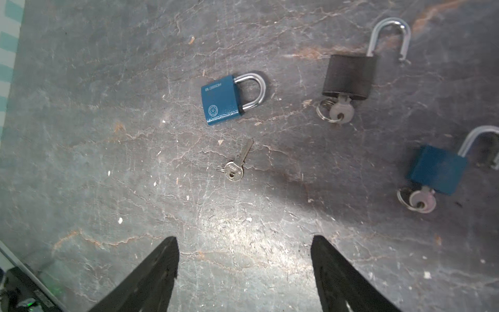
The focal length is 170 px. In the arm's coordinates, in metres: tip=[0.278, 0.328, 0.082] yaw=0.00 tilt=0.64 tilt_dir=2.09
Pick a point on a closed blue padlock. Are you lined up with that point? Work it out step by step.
Closed blue padlock: at (221, 101)
Spot straight below the gripper: (269, 214)
Error right in the image ≈ -0.041 m
Error up in the image ≈ 0.097 m
Image right, in the arm's axes = (cos(yaw), sin(yaw)) = (cos(0.00), sin(0.00)) = (1.000, 0.000)
Image up, in the arm's axes = (-sin(yaw), cos(yaw)) = (0.000, 1.000)
Move = error right × image right + error up × image up = -0.041 × (1.000, 0.000) + 0.097 × (0.000, 1.000) = (-0.041, 0.097) m
New position = tip + move = (0.278, 0.328) + (-0.041, 0.097) = (0.237, 0.425) m
Length of the move = √((-0.041)² + 0.097²) = 0.105 m
Lined up (within 0.02 m)? 0.105 ≥ 0.02, so no
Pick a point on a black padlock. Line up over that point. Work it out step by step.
Black padlock: at (348, 77)
Spot straight below the gripper: (269, 214)
Error right in the image ≈ 0.065 m
Error up in the image ≈ 0.104 m
Image right, in the arm's axes = (cos(yaw), sin(yaw)) = (cos(0.00), sin(0.00)) = (1.000, 0.000)
Image up, in the arm's axes = (-sin(yaw), cos(yaw)) = (0.000, 1.000)
Move = error right × image right + error up × image up = 0.065 × (1.000, 0.000) + 0.104 × (0.000, 1.000) = (0.065, 0.104) m
New position = tip + move = (0.278, 0.328) + (0.065, 0.104) = (0.343, 0.432) m
Length of the move = √(0.065² + 0.104²) = 0.123 m
Lined up before moving (within 0.02 m)? 0.123 ≥ 0.02, so no
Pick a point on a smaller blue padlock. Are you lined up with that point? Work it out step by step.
Smaller blue padlock: at (438, 170)
Spot straight below the gripper: (269, 214)
Error right in the image ≈ 0.116 m
Error up in the image ≈ 0.039 m
Image right, in the arm's axes = (cos(yaw), sin(yaw)) = (cos(0.00), sin(0.00)) = (1.000, 0.000)
Image up, in the arm's axes = (-sin(yaw), cos(yaw)) = (0.000, 1.000)
Move = error right × image right + error up × image up = 0.116 × (1.000, 0.000) + 0.039 × (0.000, 1.000) = (0.116, 0.039) m
New position = tip + move = (0.278, 0.328) + (0.116, 0.039) = (0.394, 0.367) m
Length of the move = √(0.116² + 0.039²) = 0.122 m
Lined up (within 0.02 m)? 0.122 ≥ 0.02, so no
